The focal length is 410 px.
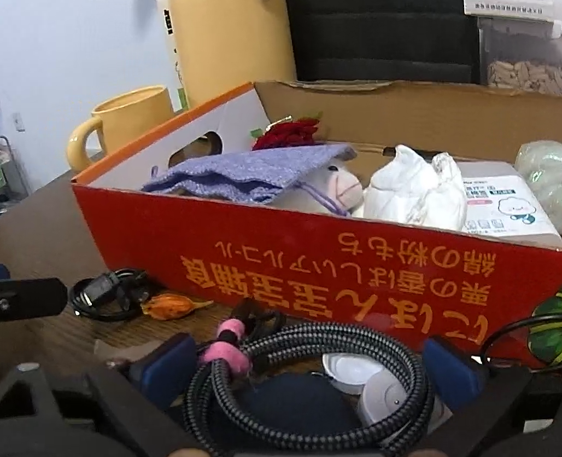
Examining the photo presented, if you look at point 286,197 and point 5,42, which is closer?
point 286,197

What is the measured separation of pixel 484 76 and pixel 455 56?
4.3 cm

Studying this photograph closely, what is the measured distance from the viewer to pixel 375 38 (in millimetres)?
469

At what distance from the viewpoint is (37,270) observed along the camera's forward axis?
0.977ft

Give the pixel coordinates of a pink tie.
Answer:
[227,358]

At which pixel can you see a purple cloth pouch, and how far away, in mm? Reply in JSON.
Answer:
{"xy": [256, 174], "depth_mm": 202}

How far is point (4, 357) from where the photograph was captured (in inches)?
8.39

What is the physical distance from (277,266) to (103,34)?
3.211 feet

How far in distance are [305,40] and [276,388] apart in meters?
0.503

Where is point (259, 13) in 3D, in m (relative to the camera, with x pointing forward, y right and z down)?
(0.404, -0.026, -0.236)

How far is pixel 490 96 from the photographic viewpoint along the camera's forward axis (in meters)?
0.291

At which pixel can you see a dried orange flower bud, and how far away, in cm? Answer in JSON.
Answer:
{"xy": [169, 306], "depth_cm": 21.8}

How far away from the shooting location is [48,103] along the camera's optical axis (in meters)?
1.174

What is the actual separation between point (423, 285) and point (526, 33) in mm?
366

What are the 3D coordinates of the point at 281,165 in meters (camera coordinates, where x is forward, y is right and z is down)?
(0.225, 0.000, -0.035)

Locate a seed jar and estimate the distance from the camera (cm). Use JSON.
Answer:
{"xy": [522, 52], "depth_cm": 36.4}

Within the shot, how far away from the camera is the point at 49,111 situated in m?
1.202

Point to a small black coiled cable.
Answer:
(106, 292)

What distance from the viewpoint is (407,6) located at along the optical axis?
1.390ft

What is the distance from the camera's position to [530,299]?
0.127 m

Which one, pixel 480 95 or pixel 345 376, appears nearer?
pixel 345 376

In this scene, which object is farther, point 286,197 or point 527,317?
point 286,197
